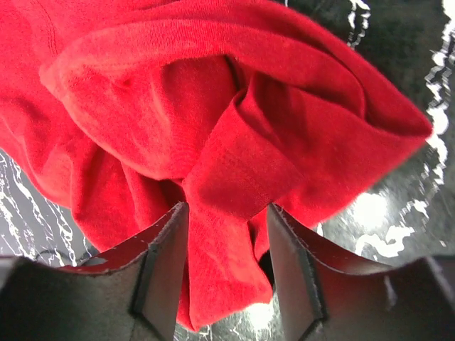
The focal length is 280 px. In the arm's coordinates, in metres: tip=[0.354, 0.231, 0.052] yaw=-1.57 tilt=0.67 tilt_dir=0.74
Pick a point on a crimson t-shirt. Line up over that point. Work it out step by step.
Crimson t-shirt: at (214, 106)
Going straight down, the gripper lands at: (233, 203)
Gap right in the image ≈ -0.014 m
Gap up in the image ≈ 0.051 m
Image right, in the arm's axes = (cos(yaw), sin(yaw)) = (cos(-1.57), sin(-1.57)) = (0.001, -1.000)
Image up, in the arm's axes = (-sin(yaw), cos(yaw)) = (1.000, 0.001)
Move = gap right × image right + gap up × image up = -0.014 × (0.001, -1.000) + 0.051 × (1.000, 0.001) = (0.051, 0.014) m
Goal = tip + move = (0.354, 0.231) + (0.051, 0.014) = (0.405, 0.245) m
Length of the move = √(0.051² + 0.014²) = 0.053 m
Already lined up (within 0.02 m)? 0.053 ≥ 0.02, so no
